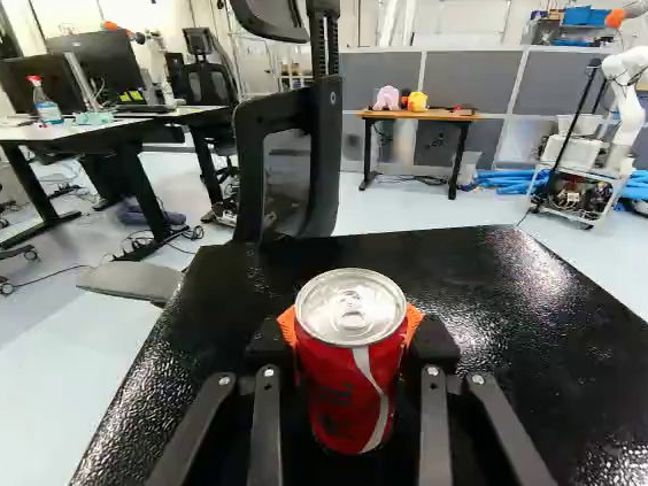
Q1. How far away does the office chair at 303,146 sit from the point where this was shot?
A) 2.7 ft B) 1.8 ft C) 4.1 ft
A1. B

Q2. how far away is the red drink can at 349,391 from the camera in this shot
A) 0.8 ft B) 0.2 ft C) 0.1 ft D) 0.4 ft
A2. D

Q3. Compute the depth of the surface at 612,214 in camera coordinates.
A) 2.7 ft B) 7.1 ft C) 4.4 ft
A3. B

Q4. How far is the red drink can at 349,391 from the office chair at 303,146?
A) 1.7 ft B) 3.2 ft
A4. A

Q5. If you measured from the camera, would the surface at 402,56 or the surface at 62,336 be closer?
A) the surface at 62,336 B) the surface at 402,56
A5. A

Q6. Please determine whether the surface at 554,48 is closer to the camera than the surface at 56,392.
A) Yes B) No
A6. B

